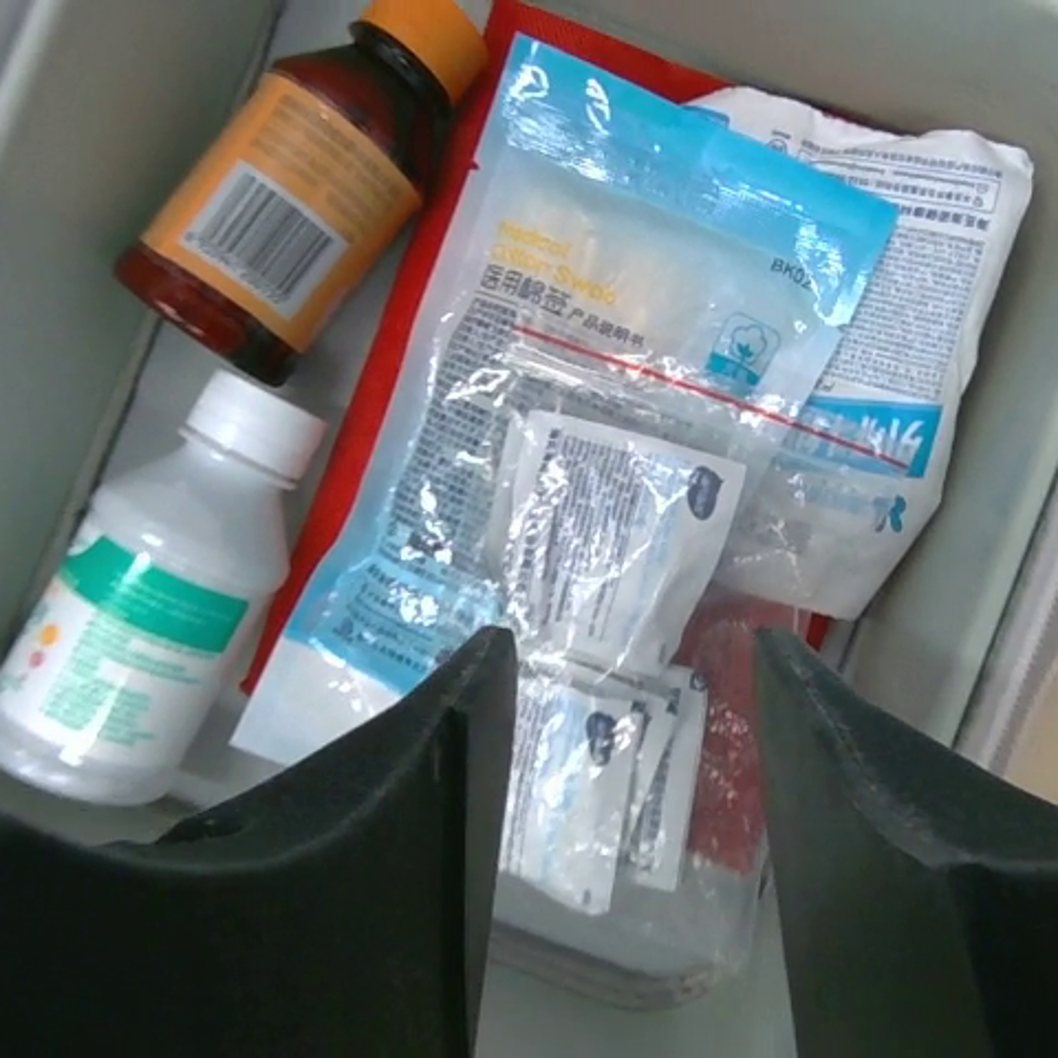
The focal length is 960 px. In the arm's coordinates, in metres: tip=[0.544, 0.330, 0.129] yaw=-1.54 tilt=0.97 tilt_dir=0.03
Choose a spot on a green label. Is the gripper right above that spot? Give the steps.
Green label: pixel (188, 616)
Going straight down, the gripper lands at: (634, 634)
Gap right in the picture ≈ -0.099 m
Gap up in the picture ≈ 0.003 m
Picture right, in the arm's axes = (cos(yaw), sin(yaw)) = (cos(-1.54), sin(-1.54)) = (0.031, -1.000)
Picture up, in the arm's axes = (-sin(yaw), cos(yaw)) = (1.000, 0.031)
Move = gap right × picture right + gap up × picture up = -0.099 × (0.031, -1.000) + 0.003 × (1.000, 0.031) = (0.000, 0.099) m
Target = tip + move = (0.544, 0.330) + (0.000, 0.099) = (0.544, 0.429) m
Distance to move = √(0.000² + 0.099²) = 0.099 m
Lined up (within 0.02 m)? 0.099 ≥ 0.02, so no
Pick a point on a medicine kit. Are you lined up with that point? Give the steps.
Medicine kit: pixel (12, 386)
Going straight down, the gripper lands at: (634, 634)
Gap right in the picture ≈ -0.138 m
Gap up in the picture ≈ 0.053 m
Picture right, in the arm's axes = (cos(yaw), sin(yaw)) = (cos(-1.54), sin(-1.54)) = (0.031, -1.000)
Picture up, in the arm's axes = (-sin(yaw), cos(yaw)) = (1.000, 0.031)
Move = gap right × picture right + gap up × picture up = -0.138 × (0.031, -1.000) + 0.053 × (1.000, 0.031) = (0.049, 0.140) m
Target = tip + move = (0.544, 0.330) + (0.049, 0.140) = (0.593, 0.470) m
Distance to move = √(0.049² + 0.140²) = 0.148 m
Lined up (within 0.02 m)? 0.148 ≥ 0.02, so no
